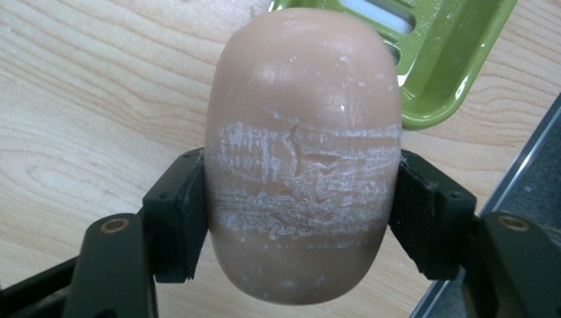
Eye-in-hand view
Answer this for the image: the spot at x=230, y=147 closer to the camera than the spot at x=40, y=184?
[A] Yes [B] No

[A]

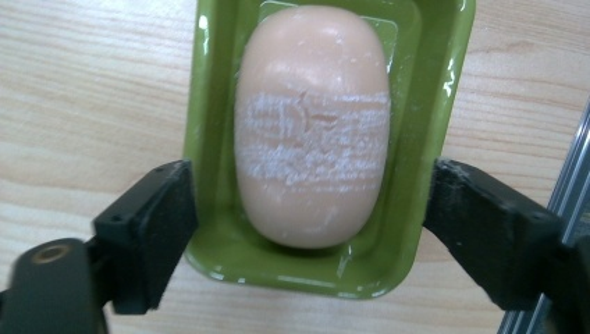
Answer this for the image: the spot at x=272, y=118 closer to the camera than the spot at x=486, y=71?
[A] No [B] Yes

[B]

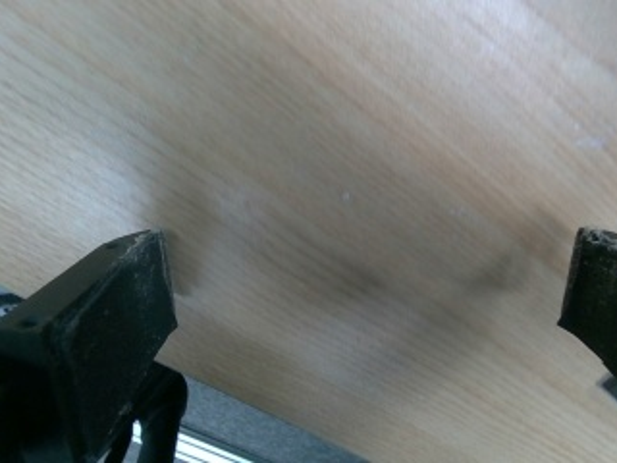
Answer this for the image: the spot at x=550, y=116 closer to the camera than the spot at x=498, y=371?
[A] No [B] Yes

[B]

